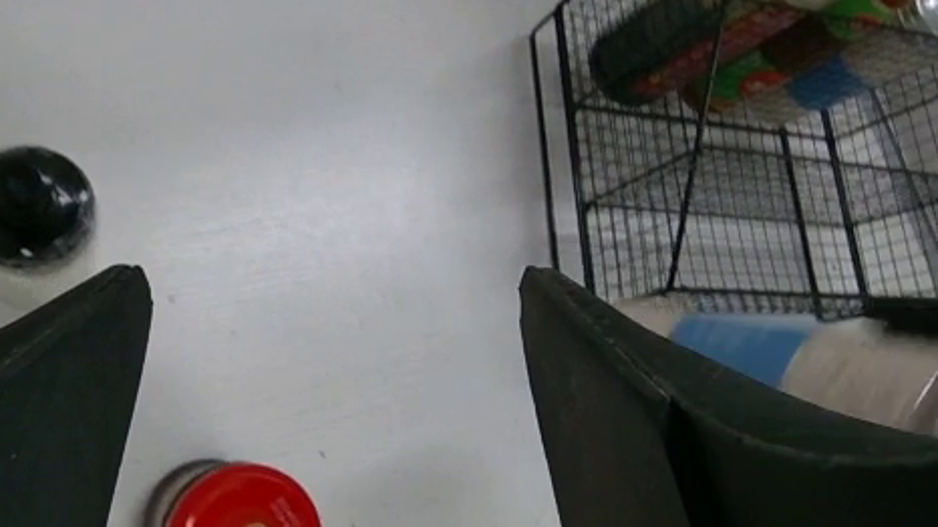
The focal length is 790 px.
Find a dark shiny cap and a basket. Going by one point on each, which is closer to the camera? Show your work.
Dark shiny cap: pixel (25, 200), depth ≈ 33.1 cm
Basket: pixel (852, 204), depth ≈ 68.1 cm
Comparison: 33.1 < 68.1
Answer: dark shiny cap
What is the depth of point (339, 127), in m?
0.54
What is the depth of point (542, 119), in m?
0.59
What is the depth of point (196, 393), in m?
0.46
